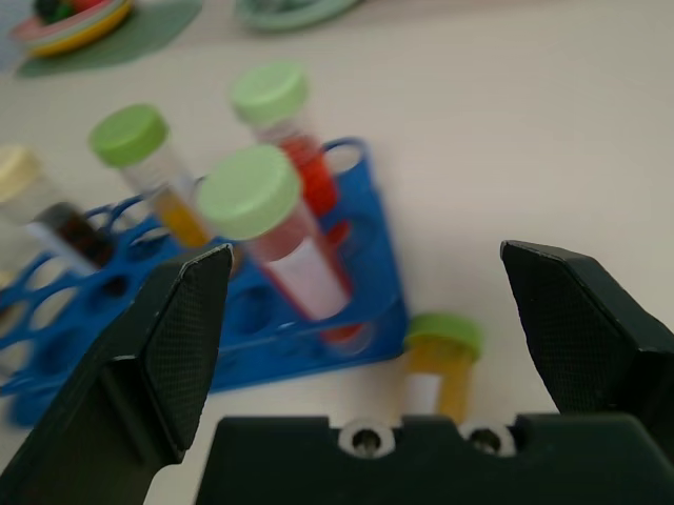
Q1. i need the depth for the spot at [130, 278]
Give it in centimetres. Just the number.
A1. 23.6

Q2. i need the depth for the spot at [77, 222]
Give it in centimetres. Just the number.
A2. 22.9

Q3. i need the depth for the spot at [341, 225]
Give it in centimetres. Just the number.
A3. 21.5

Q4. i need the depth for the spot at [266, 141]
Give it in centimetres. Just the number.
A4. 19.7

